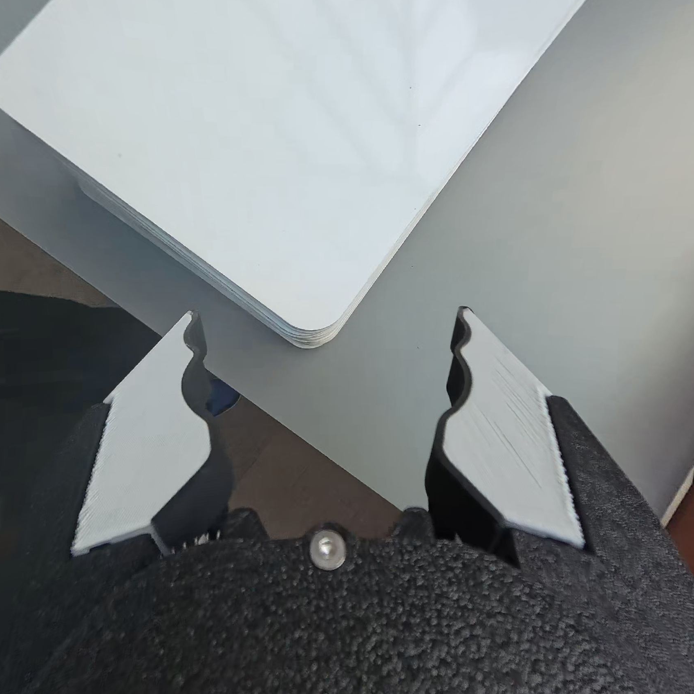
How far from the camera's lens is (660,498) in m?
0.283

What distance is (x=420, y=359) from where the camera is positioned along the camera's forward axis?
0.261 m

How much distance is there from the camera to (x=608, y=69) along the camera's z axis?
28.1 cm

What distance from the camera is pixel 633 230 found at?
0.928 ft

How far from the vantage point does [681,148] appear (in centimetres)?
28.9

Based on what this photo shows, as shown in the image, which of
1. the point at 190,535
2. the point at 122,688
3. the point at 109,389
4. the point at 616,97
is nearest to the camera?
the point at 122,688

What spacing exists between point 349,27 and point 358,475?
11.34 inches

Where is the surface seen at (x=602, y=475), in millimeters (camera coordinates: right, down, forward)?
(52, 26, 71)

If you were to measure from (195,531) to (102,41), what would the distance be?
0.815 ft

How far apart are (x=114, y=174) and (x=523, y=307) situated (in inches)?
11.48

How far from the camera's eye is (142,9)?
0.554 feet

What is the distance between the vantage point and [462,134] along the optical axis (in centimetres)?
18.8

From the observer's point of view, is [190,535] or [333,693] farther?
[190,535]

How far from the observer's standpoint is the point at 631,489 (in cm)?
6.9

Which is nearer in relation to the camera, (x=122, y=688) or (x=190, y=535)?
(x=122, y=688)

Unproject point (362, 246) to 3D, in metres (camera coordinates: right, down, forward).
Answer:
(0.008, -0.057, 0.183)

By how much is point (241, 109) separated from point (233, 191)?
0.047m

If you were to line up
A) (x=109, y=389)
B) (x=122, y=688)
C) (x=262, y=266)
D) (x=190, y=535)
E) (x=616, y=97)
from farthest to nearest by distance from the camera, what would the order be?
(x=616, y=97) > (x=109, y=389) > (x=262, y=266) > (x=190, y=535) > (x=122, y=688)

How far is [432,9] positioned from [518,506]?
0.846 feet

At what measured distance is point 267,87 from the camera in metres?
0.177

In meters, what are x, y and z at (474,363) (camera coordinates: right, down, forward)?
(0.037, 0.005, 0.100)

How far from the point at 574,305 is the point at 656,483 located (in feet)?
0.517

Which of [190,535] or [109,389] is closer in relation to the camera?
[190,535]
